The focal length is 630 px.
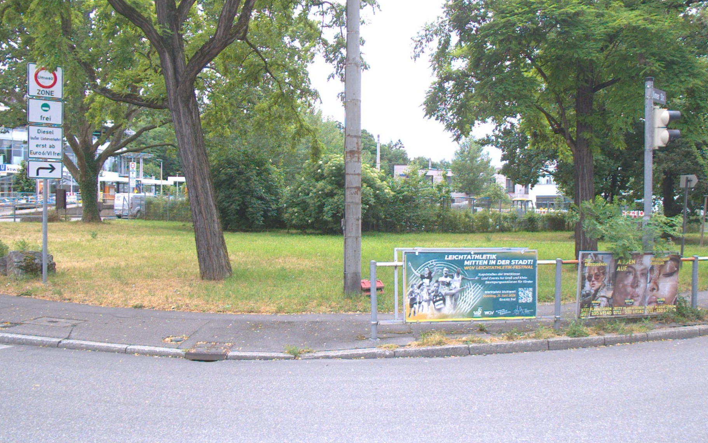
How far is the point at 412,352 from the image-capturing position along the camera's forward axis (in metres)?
7.71

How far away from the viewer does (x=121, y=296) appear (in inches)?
428

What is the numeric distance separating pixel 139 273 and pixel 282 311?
16.1 ft

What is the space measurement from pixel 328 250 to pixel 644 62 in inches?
400

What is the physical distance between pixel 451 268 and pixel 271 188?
25.2 m

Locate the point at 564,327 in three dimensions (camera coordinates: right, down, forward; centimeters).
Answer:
(295, 142, 878)

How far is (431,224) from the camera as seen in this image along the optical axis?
3456 cm

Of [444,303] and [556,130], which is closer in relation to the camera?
[444,303]

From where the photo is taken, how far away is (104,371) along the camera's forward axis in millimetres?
6941

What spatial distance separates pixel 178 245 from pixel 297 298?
11.1 m

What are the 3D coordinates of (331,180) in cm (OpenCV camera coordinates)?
(-107, -181, 2922)

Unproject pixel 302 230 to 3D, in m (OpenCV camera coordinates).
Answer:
(-2.63, 0.44, 32.05)

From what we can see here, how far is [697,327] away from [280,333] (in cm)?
596

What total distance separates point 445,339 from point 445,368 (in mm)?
796

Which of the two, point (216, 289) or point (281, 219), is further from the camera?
point (281, 219)

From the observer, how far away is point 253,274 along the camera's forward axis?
42.9 feet

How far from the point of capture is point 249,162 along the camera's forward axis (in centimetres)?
3268

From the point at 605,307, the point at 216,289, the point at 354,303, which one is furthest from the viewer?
the point at 216,289

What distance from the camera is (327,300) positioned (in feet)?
34.4

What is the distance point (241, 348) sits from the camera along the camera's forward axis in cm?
796

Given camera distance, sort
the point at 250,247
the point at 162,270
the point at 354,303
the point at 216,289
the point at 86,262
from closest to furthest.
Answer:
the point at 354,303, the point at 216,289, the point at 162,270, the point at 86,262, the point at 250,247

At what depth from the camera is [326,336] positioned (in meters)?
8.41

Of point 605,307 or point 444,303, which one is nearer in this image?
point 444,303
